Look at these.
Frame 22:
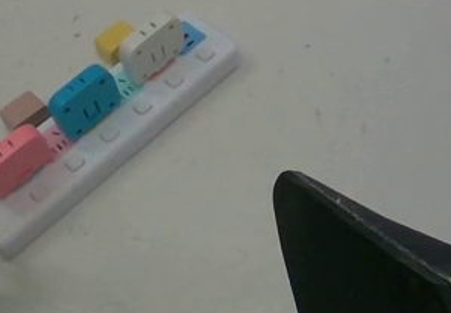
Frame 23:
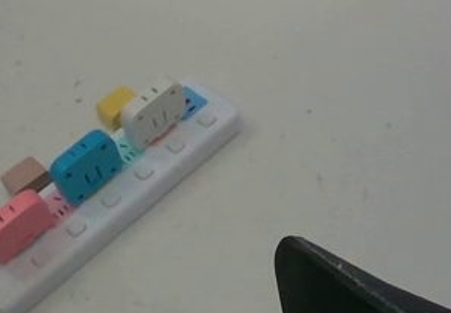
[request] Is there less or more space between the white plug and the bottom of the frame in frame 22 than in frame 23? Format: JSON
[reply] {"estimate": "more"}
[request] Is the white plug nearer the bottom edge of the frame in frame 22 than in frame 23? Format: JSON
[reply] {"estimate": "no"}
